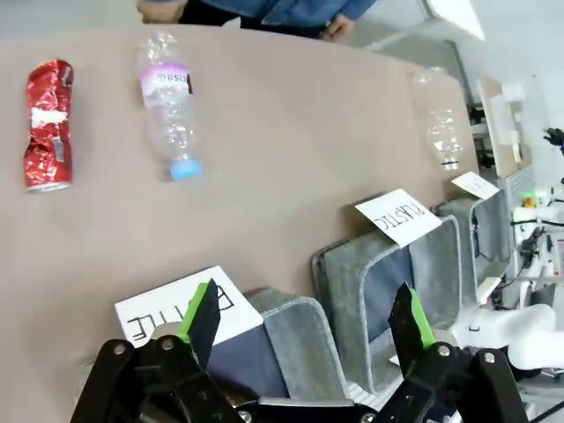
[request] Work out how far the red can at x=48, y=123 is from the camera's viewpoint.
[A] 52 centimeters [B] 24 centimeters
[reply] [B] 24 centimeters
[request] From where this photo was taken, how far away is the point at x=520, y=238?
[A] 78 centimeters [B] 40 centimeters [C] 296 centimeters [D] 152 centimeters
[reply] [D] 152 centimeters
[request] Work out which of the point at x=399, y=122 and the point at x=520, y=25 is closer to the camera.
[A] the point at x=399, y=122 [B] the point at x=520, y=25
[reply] [A] the point at x=399, y=122
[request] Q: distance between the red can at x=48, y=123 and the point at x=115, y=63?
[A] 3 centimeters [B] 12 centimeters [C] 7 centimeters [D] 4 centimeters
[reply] [B] 12 centimeters
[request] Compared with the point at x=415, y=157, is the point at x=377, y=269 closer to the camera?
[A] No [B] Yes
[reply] [B] Yes
